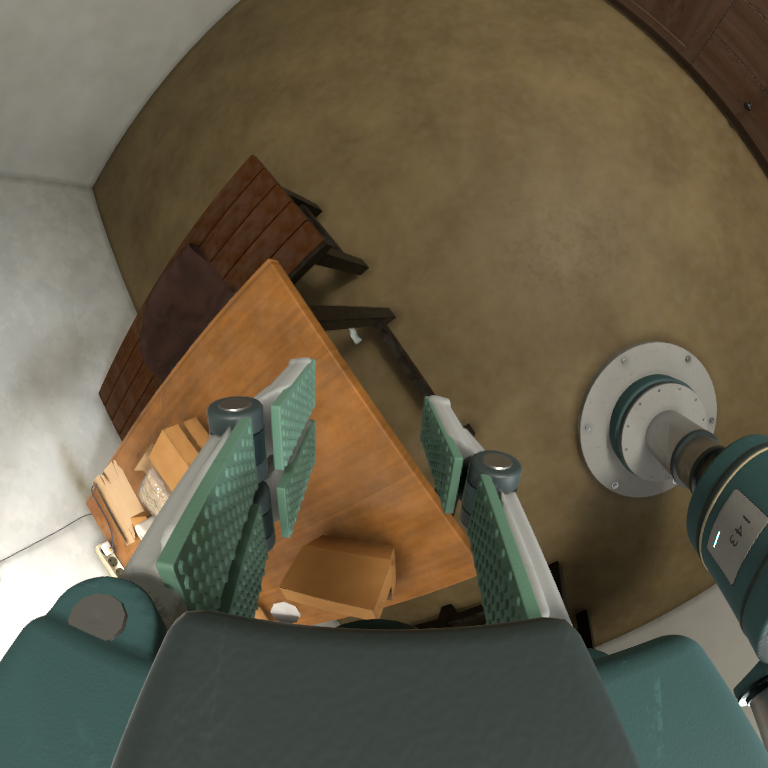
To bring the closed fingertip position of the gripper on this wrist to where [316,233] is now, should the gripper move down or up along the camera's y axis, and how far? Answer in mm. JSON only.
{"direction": "up", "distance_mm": 393}

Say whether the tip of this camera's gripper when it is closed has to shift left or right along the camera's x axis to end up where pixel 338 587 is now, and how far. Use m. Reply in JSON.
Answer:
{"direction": "left", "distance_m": 0.061}

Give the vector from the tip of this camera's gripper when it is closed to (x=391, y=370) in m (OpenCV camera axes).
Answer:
(0.035, -0.073, 1.138)

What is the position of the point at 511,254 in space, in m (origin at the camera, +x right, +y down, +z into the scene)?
(0.422, -0.429, 1.106)

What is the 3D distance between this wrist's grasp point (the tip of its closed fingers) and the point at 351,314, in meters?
0.769

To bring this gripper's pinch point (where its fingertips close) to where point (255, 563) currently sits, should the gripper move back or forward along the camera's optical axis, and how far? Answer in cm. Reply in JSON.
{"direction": "back", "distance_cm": 6.9}

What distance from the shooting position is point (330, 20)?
1081 mm

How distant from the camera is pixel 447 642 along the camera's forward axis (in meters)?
0.020

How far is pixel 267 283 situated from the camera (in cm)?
55.8

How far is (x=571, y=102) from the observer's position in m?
0.909

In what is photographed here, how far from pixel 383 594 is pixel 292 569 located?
0.153 m

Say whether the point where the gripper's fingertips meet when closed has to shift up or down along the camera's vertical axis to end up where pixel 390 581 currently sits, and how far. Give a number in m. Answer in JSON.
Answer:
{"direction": "down", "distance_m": 0.287}

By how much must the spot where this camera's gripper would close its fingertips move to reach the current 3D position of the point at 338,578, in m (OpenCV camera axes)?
(-0.062, 0.273, 0.327)

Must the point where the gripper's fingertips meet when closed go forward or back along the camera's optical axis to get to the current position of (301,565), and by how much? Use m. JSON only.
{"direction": "forward", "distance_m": 0.356}

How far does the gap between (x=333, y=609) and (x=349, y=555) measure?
9.5 cm

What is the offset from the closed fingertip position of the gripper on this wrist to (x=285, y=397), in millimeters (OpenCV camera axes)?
(-28, -19, -44)

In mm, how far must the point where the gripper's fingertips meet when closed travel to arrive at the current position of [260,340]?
463

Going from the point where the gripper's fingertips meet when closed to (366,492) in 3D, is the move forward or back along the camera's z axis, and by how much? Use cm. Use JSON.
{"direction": "forward", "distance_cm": 39.6}

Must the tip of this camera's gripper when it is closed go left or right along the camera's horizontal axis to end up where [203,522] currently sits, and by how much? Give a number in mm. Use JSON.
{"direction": "left", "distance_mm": 30}

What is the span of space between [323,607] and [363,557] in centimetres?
10.4
